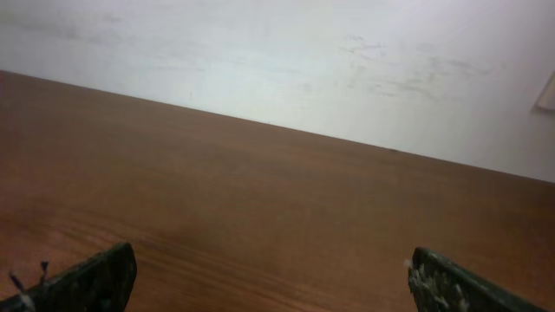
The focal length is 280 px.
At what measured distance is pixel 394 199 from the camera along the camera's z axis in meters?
0.441

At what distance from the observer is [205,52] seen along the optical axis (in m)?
0.608

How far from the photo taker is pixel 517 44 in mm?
475

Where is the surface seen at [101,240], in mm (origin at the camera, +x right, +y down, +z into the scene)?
(-191, 93, 306)

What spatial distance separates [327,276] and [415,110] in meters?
0.407

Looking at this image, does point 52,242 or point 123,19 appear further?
point 123,19

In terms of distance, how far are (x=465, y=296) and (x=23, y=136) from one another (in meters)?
0.629

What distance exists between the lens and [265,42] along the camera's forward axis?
0.570 metres

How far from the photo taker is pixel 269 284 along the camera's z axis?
28.3cm

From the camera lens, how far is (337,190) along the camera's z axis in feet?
1.459

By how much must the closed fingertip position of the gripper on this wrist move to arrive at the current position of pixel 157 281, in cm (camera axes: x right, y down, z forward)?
(-11.4, 8.7, 17.7)

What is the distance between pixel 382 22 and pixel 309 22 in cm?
13.4

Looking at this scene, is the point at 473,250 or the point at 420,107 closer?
the point at 473,250

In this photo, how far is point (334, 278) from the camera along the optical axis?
0.980ft

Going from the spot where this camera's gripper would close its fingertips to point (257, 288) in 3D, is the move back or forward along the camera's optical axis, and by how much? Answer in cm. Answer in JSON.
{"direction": "forward", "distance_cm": 18.4}

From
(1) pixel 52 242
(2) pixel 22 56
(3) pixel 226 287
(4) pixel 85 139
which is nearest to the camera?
(3) pixel 226 287

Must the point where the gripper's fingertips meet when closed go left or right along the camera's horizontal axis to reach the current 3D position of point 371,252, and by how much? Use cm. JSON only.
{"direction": "right", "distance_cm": 11.6}

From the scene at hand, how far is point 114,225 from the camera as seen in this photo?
0.326m

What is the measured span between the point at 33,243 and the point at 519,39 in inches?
29.44

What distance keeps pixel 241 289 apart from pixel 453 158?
524 mm

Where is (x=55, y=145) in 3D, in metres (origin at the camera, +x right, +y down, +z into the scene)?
(-0.364, -0.017, 0.462)

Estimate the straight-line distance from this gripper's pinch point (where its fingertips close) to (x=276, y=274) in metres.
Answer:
0.219

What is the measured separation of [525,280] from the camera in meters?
0.328

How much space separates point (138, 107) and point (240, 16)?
30.9 cm

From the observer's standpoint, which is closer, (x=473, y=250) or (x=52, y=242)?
(x=52, y=242)

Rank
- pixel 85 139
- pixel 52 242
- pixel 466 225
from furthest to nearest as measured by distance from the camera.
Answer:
pixel 85 139 → pixel 466 225 → pixel 52 242

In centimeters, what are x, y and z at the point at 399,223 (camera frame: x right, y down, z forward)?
(17.3, 9.4, 39.1)
